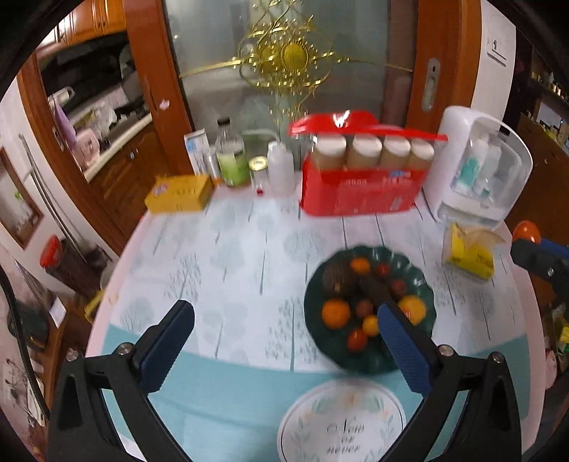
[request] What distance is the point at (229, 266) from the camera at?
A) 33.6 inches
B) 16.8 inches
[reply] B) 16.8 inches
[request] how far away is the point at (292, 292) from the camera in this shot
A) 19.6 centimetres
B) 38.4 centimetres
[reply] B) 38.4 centimetres
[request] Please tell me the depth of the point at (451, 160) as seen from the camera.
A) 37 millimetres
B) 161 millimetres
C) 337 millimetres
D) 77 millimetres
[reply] C) 337 millimetres
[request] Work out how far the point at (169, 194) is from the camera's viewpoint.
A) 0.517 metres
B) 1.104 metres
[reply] A) 0.517 metres
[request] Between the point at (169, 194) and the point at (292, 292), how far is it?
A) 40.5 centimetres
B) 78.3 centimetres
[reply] A) 40.5 centimetres
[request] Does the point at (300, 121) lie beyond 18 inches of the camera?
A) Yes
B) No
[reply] B) No
